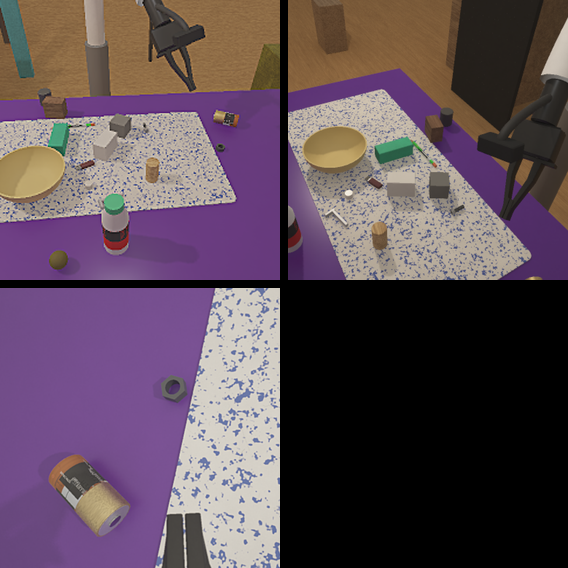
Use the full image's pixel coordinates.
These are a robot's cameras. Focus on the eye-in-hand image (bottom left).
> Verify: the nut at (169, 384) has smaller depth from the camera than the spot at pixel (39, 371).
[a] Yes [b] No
a
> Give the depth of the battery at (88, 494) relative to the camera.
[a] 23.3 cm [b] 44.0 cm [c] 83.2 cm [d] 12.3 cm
a
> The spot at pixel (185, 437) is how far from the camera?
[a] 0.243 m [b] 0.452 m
a
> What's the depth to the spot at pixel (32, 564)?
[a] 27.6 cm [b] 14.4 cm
a
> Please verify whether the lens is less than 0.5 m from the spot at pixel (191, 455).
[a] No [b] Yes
b
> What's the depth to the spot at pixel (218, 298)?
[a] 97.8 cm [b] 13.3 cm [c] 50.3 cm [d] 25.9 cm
d
